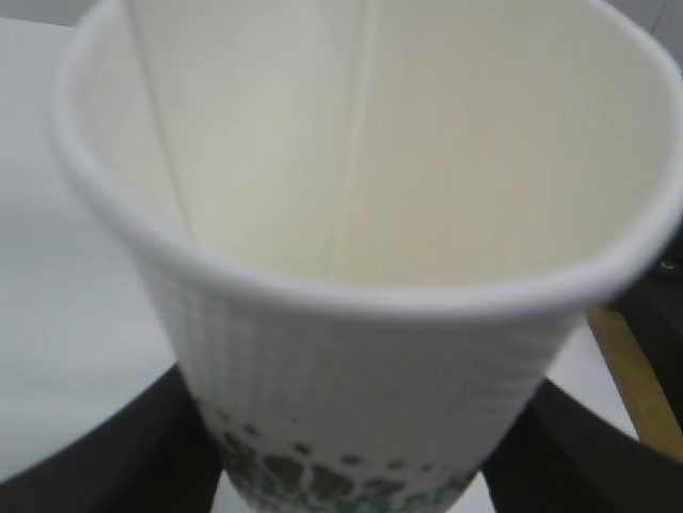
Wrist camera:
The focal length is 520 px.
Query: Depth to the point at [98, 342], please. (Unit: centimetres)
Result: It's about 24.5 cm away.
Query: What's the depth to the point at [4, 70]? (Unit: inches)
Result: The point at [4, 70] sits about 17.2 in away.
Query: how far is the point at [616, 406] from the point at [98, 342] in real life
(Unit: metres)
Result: About 0.250 m, straight-line.
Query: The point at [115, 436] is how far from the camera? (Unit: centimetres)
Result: 7.7 cm from the camera.
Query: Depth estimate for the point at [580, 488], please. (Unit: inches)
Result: Maybe 2.8 in.
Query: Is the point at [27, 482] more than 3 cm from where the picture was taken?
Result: yes
